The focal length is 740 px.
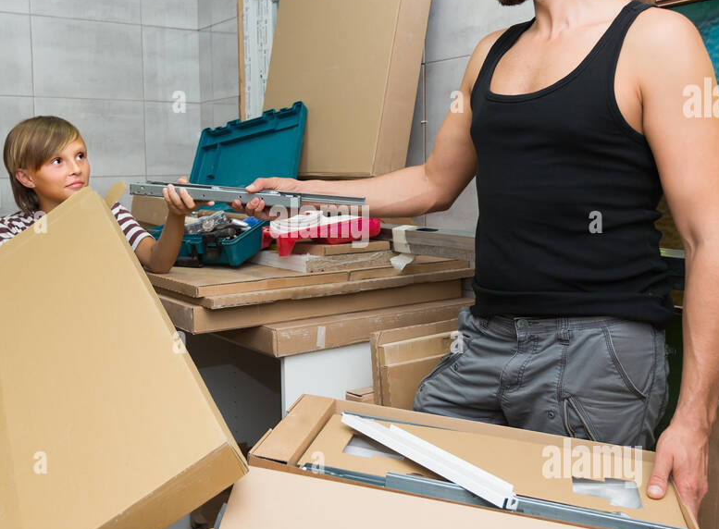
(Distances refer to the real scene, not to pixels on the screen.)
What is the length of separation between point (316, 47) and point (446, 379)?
1.47 meters

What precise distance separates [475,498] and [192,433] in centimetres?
32

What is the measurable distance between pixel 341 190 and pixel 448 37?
0.85m

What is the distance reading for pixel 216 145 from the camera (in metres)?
2.60

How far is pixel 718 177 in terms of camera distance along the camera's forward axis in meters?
1.10

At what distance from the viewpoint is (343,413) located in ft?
3.45

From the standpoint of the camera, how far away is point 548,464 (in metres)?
0.95

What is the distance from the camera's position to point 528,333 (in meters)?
1.24

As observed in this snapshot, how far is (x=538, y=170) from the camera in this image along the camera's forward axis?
4.05 ft

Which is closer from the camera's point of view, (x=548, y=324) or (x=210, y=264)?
(x=548, y=324)

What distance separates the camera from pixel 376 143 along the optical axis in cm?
215

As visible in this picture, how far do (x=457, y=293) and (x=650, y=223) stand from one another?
94 cm

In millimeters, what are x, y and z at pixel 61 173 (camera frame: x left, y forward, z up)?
(744, 1807, 227)

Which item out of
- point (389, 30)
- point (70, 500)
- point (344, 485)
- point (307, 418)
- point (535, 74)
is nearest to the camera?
point (70, 500)

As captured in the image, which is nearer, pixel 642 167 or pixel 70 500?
pixel 70 500

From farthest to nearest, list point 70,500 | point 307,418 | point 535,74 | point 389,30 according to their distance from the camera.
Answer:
point 389,30, point 535,74, point 307,418, point 70,500

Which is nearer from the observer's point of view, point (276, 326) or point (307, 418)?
point (307, 418)

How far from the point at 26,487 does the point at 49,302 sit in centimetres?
30

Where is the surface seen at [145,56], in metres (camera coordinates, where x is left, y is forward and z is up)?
(1.07, 3.65, 1.04)

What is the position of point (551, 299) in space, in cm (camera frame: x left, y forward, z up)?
(-31, 121, -6)

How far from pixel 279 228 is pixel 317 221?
0.10m

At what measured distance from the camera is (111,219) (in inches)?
39.5

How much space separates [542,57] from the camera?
4.27 feet
